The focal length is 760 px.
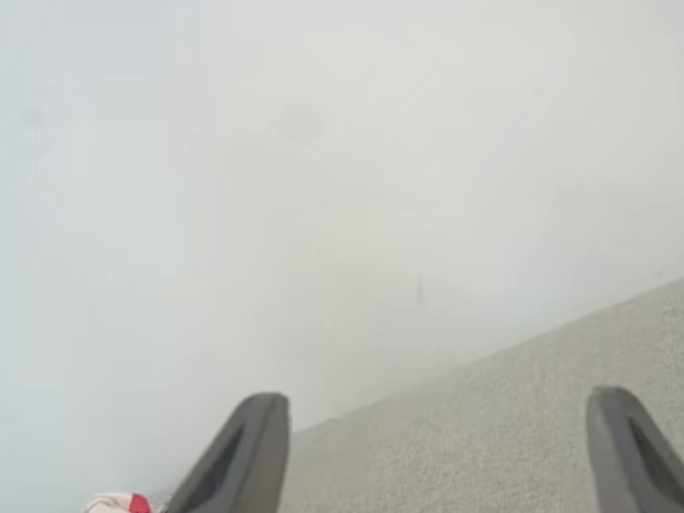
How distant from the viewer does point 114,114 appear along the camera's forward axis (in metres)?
0.613

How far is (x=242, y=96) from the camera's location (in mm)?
585

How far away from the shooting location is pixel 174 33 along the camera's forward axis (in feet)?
1.904

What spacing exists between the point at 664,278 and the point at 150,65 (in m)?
0.407

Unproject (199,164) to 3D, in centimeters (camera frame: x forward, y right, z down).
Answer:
(61.0, -10.6, -6.6)

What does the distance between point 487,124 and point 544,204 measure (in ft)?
0.234

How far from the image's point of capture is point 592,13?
509 mm

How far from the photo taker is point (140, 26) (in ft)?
1.918

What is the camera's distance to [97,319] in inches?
26.90

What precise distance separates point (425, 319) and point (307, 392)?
12.9 cm

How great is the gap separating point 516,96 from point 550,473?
0.318m

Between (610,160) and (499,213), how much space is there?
0.089 meters

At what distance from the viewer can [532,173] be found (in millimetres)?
554

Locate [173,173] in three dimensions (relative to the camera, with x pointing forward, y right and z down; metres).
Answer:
(0.618, -0.127, -0.059)

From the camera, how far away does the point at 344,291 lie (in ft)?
2.038

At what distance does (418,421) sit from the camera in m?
0.404

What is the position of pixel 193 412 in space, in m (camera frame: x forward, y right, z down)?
(0.698, -0.137, 0.143)

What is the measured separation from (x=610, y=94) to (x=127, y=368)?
464 mm
